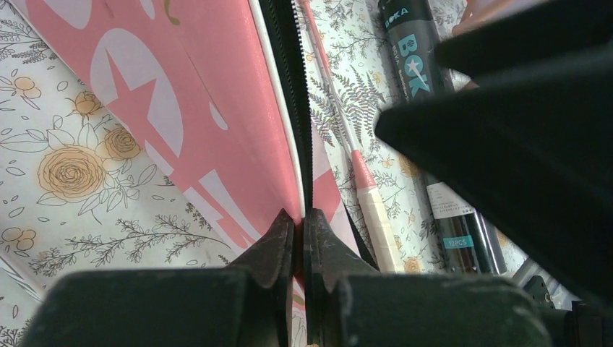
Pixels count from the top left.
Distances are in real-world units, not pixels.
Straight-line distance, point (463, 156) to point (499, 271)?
342 mm
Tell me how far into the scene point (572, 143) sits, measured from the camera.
73 mm
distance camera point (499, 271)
358 mm
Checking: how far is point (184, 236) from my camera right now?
253 mm
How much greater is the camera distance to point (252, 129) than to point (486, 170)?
39 mm
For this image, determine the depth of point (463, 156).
90 mm
